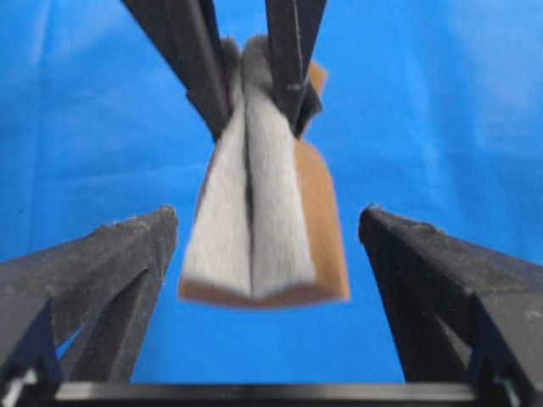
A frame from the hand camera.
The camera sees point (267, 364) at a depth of 11.8in.
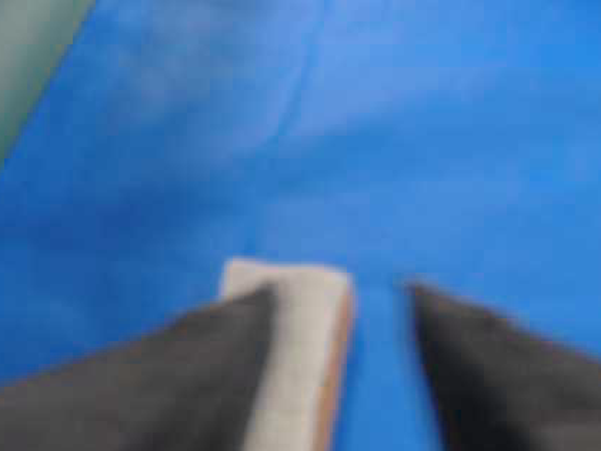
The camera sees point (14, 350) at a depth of 4.7in.
